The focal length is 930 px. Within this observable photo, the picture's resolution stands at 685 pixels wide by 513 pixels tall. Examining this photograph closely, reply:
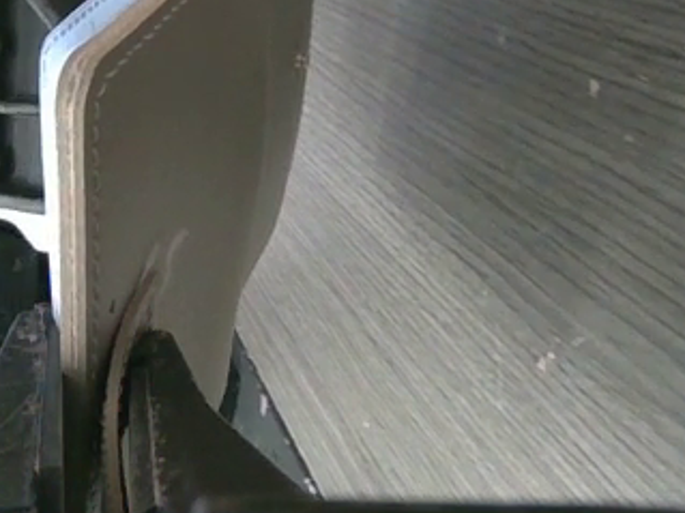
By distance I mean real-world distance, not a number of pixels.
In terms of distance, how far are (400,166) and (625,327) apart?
98mm

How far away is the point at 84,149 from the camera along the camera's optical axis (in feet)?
0.338

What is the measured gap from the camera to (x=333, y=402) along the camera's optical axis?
1.063 ft

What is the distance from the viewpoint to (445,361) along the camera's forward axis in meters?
0.250

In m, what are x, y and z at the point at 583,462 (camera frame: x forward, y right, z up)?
(0.199, 0.045, -0.041)

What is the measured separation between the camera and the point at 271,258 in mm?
382

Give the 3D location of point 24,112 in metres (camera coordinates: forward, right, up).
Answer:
(0.216, -0.077, 0.035)

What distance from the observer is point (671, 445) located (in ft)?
0.579

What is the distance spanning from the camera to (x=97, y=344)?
0.113m

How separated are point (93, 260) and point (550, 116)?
122 millimetres

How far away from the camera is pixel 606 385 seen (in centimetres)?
19.2

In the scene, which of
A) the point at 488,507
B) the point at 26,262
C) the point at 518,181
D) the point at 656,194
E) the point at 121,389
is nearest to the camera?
the point at 488,507

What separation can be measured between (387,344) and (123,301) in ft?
0.550

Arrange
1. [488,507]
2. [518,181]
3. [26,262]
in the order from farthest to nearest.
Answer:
[26,262]
[518,181]
[488,507]

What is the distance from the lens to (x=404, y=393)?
274mm

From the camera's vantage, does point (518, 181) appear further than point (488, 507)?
Yes

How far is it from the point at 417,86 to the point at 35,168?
0.343 feet

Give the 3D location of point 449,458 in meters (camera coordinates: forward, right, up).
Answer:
(0.250, 0.025, -0.051)

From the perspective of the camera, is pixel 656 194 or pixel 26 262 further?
pixel 26 262

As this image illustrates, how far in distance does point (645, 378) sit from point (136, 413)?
107 millimetres

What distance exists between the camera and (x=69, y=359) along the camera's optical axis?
111 mm

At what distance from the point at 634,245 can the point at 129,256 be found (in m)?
0.101
